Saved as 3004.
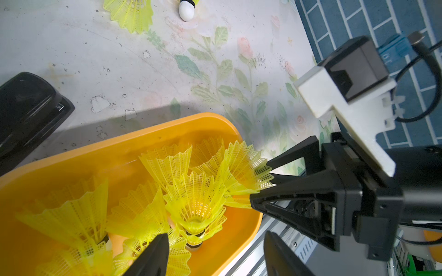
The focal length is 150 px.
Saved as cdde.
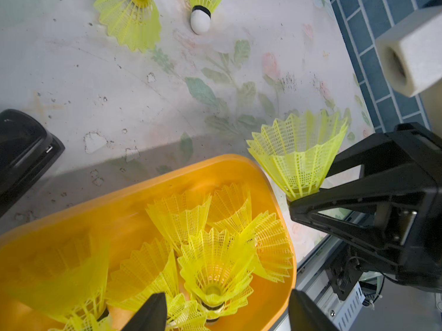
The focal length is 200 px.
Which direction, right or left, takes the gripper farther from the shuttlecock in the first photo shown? right
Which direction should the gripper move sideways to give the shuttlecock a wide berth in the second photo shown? right
